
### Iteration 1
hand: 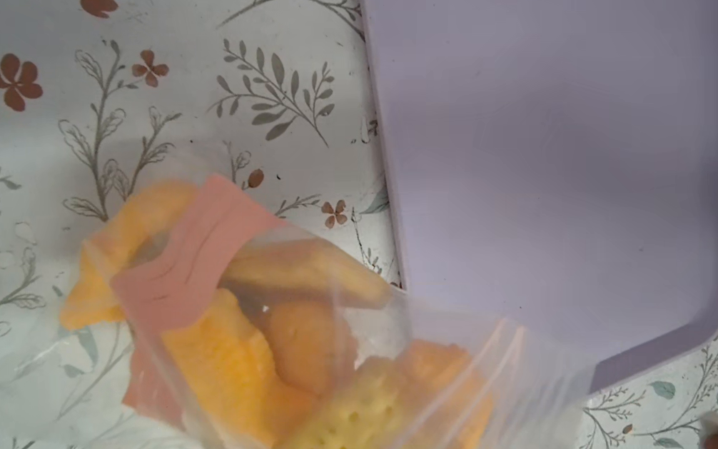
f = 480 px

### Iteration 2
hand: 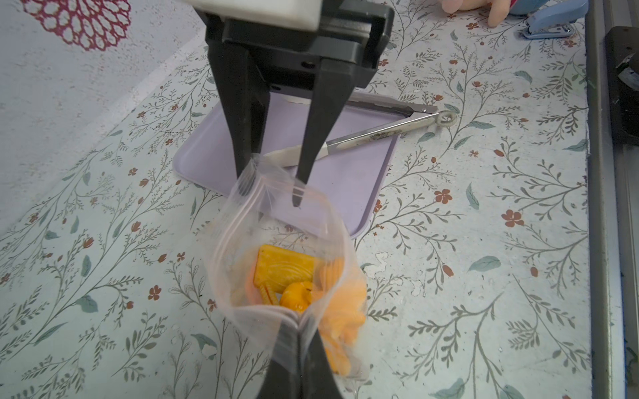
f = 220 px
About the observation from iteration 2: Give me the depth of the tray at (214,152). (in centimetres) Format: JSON {"value_cm": 34.5}
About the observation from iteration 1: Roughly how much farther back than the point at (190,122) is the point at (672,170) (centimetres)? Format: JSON {"value_cm": 8.6}
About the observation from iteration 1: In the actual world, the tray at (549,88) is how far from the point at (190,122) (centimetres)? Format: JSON {"value_cm": 16.7}
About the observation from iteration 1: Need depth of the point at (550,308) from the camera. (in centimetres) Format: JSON {"value_cm": 25.6}
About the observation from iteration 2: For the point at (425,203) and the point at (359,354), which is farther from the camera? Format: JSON {"value": "point at (425,203)"}
